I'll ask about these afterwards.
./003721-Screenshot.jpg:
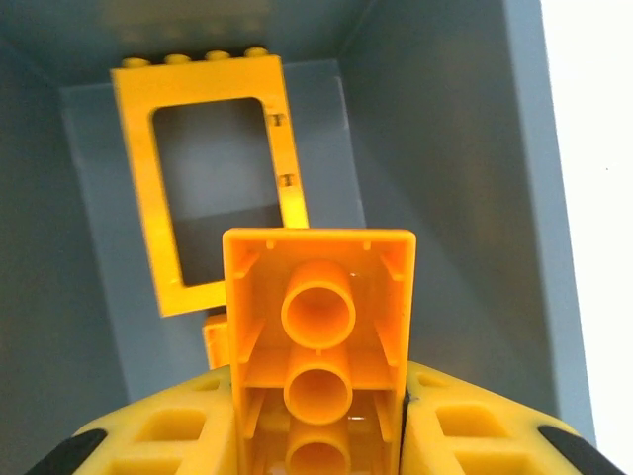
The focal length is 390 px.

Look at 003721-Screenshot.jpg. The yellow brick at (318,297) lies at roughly 7.8 cm from the camera.
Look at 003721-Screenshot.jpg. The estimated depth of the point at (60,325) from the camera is 13.7 cm.
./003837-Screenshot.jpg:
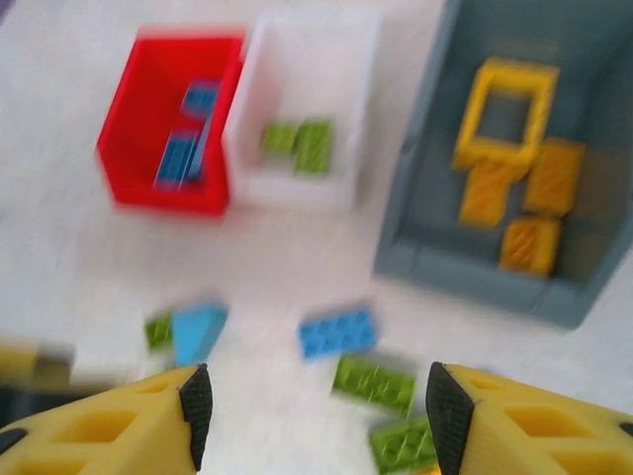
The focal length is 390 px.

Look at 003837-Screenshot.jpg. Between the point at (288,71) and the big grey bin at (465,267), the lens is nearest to the big grey bin at (465,267).
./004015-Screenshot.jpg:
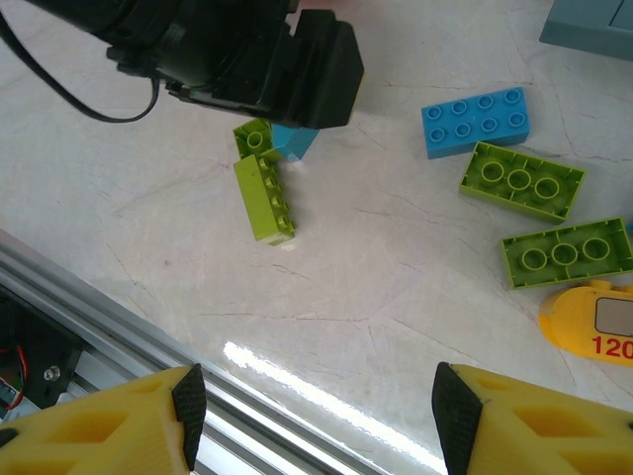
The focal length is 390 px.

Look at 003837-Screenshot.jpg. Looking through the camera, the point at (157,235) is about 41.1 cm away.
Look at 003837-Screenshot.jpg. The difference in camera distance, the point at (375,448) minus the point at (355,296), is -5.8 cm.
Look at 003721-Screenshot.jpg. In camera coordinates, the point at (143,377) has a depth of 18.0 cm.
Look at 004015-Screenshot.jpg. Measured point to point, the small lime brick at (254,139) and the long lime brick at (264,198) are 5.8 cm apart.
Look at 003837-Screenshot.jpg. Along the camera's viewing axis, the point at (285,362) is 34.7 cm out.
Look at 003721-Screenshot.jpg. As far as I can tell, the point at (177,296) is 15.2 cm from the camera.
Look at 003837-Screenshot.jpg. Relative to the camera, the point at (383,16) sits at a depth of 45.2 cm.
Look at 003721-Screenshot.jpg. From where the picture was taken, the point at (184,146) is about 17.8 cm away.
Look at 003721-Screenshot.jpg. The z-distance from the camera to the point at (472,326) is 12.7 cm.
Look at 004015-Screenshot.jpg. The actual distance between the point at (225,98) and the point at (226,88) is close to 0.5 cm.
